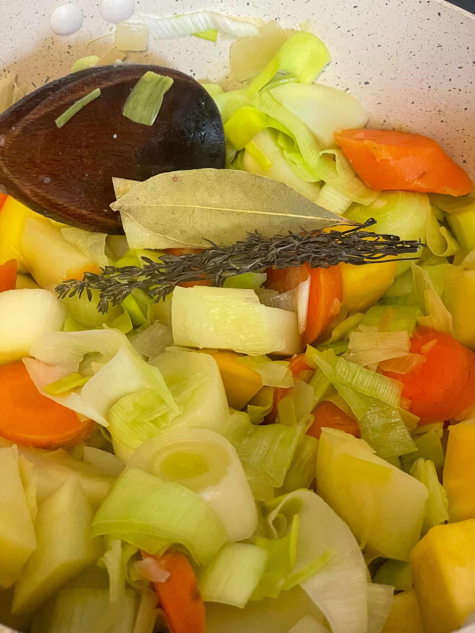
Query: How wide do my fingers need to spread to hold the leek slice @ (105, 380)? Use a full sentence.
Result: The true width of the leek slice @ (105, 380) is 1.1 in.
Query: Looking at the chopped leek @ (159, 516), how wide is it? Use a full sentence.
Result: The true width of the chopped leek @ (159, 516) is 0.8 in.
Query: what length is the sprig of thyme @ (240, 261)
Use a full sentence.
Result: At full length, the sprig of thyme @ (240, 261) measures close to 4.7 in.
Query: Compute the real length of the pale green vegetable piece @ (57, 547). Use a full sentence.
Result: Measured along its longest side, the pale green vegetable piece @ (57, 547) is about 1.4 in.
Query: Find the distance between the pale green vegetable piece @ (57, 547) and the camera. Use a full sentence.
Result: The z-distance from the camera to the pale green vegetable piece @ (57, 547) is 7.0 in.
